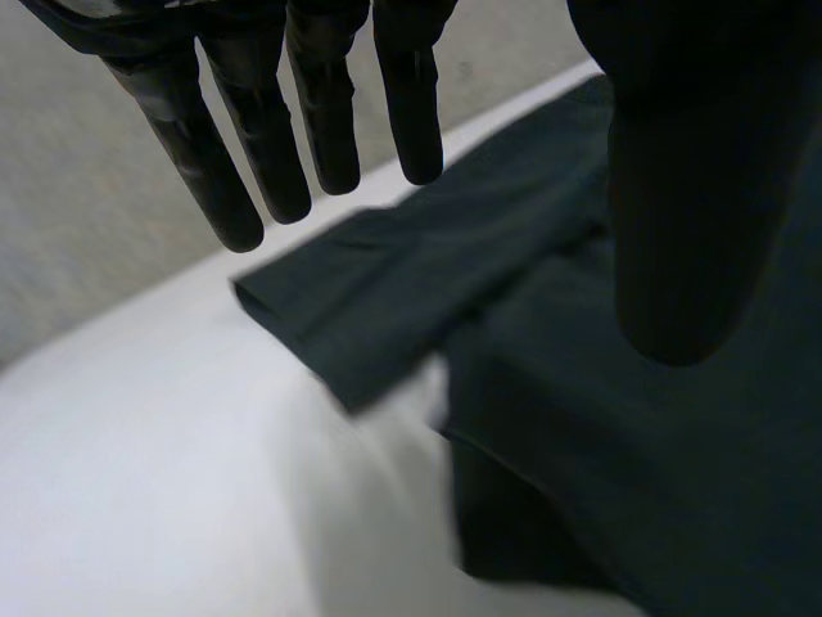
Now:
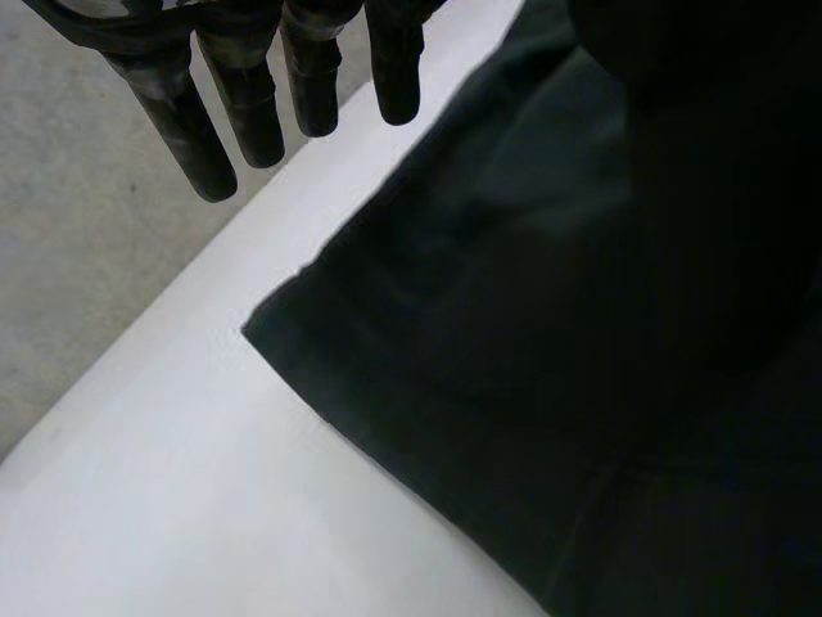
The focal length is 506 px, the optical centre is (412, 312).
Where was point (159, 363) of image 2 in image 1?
[177, 322]
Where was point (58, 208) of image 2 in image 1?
[134, 174]
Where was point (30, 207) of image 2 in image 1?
[112, 167]
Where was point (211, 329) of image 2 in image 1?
[228, 308]
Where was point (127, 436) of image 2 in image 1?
[137, 370]
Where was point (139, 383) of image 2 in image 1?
[155, 333]
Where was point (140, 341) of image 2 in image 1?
[162, 300]
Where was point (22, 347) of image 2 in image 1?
[62, 275]
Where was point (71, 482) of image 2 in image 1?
[78, 394]
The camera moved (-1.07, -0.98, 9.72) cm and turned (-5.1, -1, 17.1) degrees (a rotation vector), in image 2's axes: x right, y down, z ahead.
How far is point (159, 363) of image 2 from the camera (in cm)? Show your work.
Match in image 1: (177, 322)
Lens distortion: small
Without the rotation = (177, 322) rotated by (5.1, 1, -17.1) degrees = (195, 344)
Shift in x = 195 - 159 = 36 px
Pixels from centre = 195 - 412 = -217 px
Depth = (focal length × move right - pixels from centre × move ahead) / shift = (506 × (-1.07) - (-217) × 9.72) / 36 = (-541.42 - (-2109.24)) / 36 = 1567.82 / 36 = 43.6 cm
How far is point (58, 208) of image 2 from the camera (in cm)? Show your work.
Match in image 1: (134, 174)
Lens distortion: small
Without the rotation = (134, 174) rotated by (5.1, 1, -17.1) degrees = (104, 215)
Shift in x = 104 - 58 = 46 px
Pixels from centre = 104 - 412 = -308 px
Depth = (focal length × move right - pixels from centre × move ahead) / shift = (506 × (-1.07) - (-308) × 9.72) / 46 = (-541.42 - (-2993.76)) / 46 = 2452.34 / 46 = 53.3 cm
